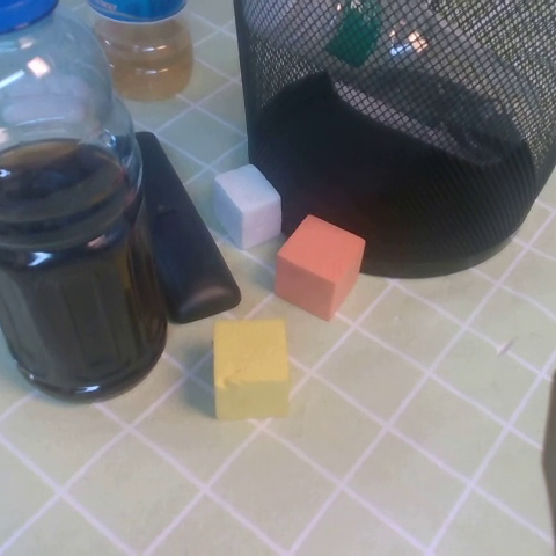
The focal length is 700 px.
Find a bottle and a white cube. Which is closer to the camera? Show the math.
Bottle: pixel (64, 257), depth ~ 25.4 cm
White cube: pixel (247, 202), depth ~ 38.1 cm
Depths: 25.4 < 38.1
Answer: bottle
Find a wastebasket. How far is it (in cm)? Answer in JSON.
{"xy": [411, 122], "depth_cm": 32.8}
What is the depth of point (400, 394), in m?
0.357
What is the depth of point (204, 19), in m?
0.540
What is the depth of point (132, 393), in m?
0.343
